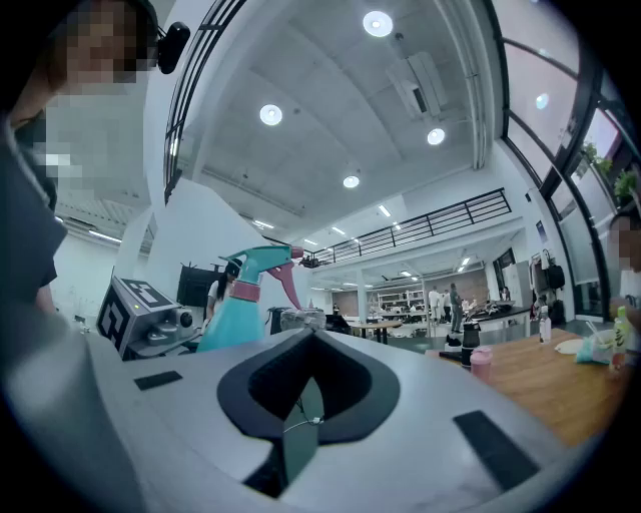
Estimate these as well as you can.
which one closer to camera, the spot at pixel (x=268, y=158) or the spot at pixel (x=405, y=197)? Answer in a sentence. I'd say the spot at pixel (x=268, y=158).
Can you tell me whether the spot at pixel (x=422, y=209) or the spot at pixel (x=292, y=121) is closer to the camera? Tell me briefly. Going with the spot at pixel (x=292, y=121).
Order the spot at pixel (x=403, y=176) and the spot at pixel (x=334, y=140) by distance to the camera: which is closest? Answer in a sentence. The spot at pixel (x=334, y=140) is closer to the camera.
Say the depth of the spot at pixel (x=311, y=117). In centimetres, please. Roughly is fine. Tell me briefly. Close to 267cm.
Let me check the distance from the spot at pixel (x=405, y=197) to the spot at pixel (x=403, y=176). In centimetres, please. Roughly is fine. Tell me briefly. Roughly 64cm in a straight line.
